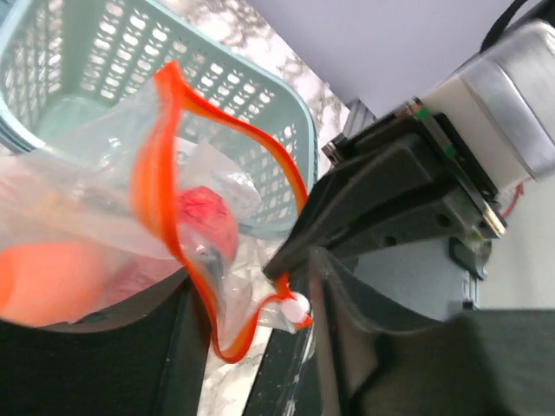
From the viewpoint of this photo, the spot at pixel column 398, row 25 is 67.6 cm away.
In the real scene, the spot at pixel column 194, row 82 and the spot at pixel column 482, row 290 are separated by 94.7 cm, point to point.
Of the spot at pixel column 194, row 82 and the spot at pixel column 482, row 290, the one in front from the camera's view is the spot at pixel column 194, row 82.
The spot at pixel column 137, row 22 appears at a camera distance of 33.3 cm.
